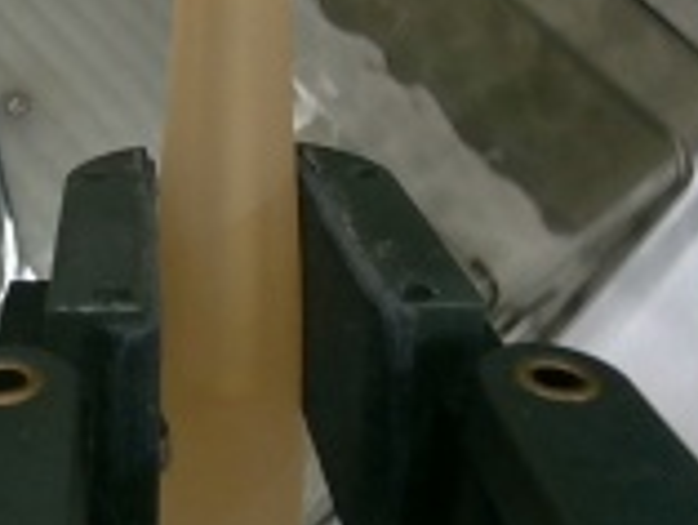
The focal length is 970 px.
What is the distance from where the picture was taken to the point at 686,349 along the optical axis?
1.005ft

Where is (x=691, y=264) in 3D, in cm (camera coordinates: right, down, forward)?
(10.1, -0.1, 32.2)

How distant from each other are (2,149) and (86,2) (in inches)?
2.31

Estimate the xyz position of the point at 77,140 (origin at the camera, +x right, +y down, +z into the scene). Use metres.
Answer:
(-0.074, -0.033, 0.254)

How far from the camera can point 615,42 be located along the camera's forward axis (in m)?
0.252

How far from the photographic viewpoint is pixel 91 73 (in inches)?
10.42

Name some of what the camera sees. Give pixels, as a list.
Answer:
- whisk (224, 28)

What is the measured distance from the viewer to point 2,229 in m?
0.234

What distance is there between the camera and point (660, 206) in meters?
0.218

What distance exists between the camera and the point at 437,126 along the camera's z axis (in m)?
0.287

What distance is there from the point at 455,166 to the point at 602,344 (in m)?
0.064

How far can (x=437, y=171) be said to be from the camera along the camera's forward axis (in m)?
0.285

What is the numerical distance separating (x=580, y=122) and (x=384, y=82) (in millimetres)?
72

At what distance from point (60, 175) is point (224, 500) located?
0.582 feet

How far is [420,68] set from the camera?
0.888ft
